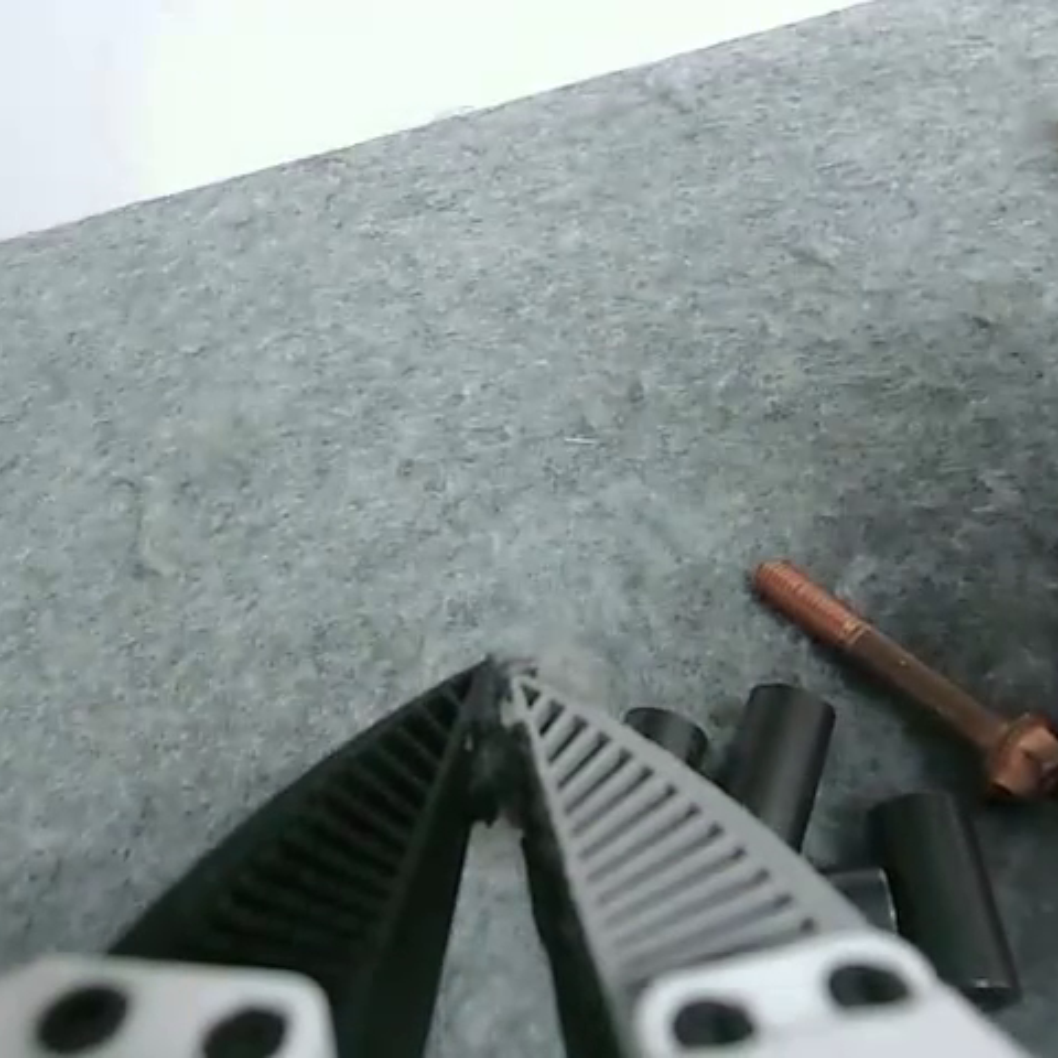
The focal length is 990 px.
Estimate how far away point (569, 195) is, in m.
0.36
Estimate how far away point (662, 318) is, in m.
0.31
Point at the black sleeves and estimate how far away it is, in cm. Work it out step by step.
Pixel: (781, 761)
Opposite edges: (726, 749), (820, 775)
Apparent span = √((820 − 726)² + (775 − 749)²) = 98 px
Real span ≈ 1.8 cm
Depth = focal length × real span / apparent span = 990 × 1.8 / 98 = 18.2 cm
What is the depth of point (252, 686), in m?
0.24
